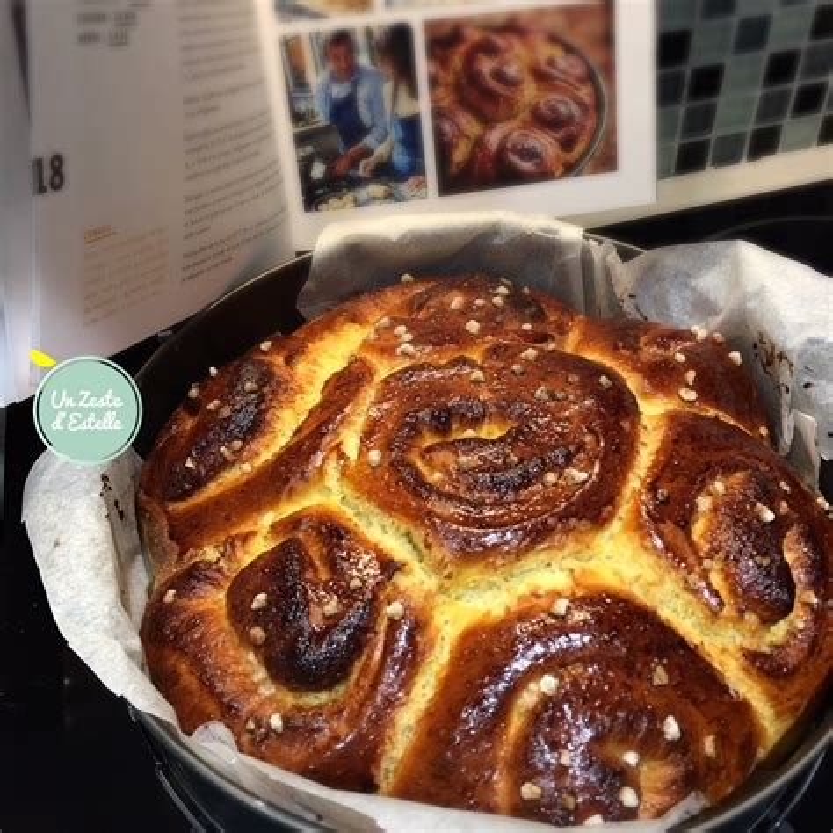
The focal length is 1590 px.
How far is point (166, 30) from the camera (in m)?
0.529
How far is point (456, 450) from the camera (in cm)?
52.8
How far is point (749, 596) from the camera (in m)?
0.514
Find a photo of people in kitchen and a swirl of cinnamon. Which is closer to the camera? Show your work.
Photo of people in kitchen: pixel (355, 116), depth ≈ 58.3 cm
Swirl of cinnamon: pixel (577, 717), depth ≈ 48.6 cm
Compare the depths: 48.6 < 58.3
Closer to the camera: swirl of cinnamon
